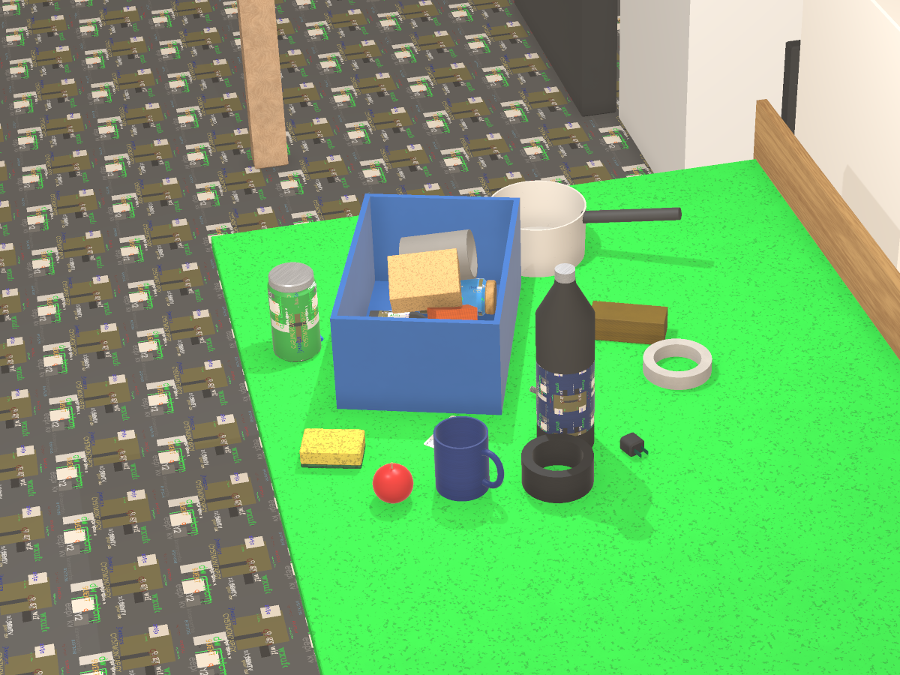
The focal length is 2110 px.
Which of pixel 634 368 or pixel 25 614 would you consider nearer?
pixel 634 368

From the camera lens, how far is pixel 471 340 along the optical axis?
10.559 ft

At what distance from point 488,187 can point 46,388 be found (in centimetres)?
126.0

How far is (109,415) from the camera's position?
446.7cm

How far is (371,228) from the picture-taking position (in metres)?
3.559

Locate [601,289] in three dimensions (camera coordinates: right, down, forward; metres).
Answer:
(0.256, -0.082, 3.582)

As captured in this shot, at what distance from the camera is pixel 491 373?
3249mm

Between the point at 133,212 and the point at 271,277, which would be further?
the point at 133,212

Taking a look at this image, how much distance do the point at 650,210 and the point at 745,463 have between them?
57.5 centimetres

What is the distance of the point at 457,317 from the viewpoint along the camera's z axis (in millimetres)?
3333

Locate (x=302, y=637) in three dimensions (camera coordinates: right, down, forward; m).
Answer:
(-0.270, 0.549, 3.870)

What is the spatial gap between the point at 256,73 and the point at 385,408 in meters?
2.050

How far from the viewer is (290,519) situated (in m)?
3.094

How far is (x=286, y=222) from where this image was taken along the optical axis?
5104 mm

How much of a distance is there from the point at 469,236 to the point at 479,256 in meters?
0.094

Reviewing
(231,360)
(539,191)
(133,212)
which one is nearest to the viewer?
(539,191)

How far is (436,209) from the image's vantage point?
352.8 cm
